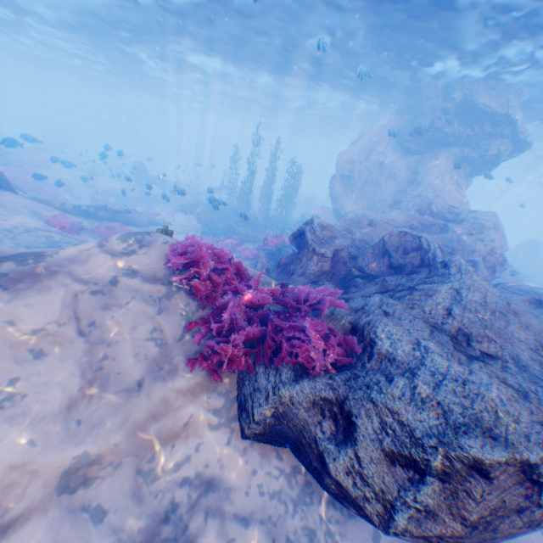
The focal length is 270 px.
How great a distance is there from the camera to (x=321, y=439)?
12.1 feet

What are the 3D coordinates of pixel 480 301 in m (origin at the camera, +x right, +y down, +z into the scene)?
(4.19, 0.60, 5.45)

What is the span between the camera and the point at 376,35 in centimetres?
1412

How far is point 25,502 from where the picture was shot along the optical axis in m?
2.87

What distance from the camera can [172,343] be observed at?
4.57 meters

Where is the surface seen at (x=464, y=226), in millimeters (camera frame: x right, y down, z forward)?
(8376, -1970, 11781)

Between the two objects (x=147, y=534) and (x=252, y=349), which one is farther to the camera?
(x=252, y=349)

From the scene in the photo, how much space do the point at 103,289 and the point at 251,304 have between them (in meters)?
2.49

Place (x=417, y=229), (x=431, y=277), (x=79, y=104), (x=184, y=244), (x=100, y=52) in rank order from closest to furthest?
1. (x=184, y=244)
2. (x=431, y=277)
3. (x=417, y=229)
4. (x=100, y=52)
5. (x=79, y=104)

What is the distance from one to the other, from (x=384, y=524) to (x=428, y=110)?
22.0 m

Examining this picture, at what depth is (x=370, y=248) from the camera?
333 inches

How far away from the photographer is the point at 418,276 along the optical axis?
6602mm

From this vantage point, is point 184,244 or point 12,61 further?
point 12,61

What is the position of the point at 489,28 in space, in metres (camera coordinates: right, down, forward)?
(9.51, -10.62, 11.86)

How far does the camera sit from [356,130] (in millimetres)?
36719

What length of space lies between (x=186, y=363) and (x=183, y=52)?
26802mm

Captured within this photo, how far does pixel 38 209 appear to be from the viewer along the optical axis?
13.2m

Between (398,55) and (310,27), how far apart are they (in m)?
5.32

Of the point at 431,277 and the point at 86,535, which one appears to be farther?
the point at 431,277

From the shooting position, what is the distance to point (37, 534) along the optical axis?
2748 millimetres

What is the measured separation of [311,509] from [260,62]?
25.8 metres

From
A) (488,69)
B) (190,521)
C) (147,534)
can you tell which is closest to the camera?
(147,534)

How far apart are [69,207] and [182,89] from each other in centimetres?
2747
